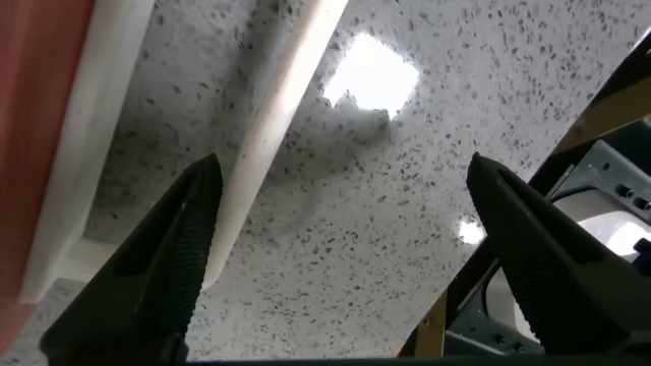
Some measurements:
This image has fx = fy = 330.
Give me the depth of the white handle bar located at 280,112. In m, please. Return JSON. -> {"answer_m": 0.121}
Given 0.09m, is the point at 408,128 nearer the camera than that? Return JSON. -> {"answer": false}
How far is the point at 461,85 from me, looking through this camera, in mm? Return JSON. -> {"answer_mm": 155}
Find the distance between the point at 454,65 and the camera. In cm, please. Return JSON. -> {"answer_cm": 15.0}
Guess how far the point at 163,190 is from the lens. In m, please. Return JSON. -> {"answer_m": 0.142}
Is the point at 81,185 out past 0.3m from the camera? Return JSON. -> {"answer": false}
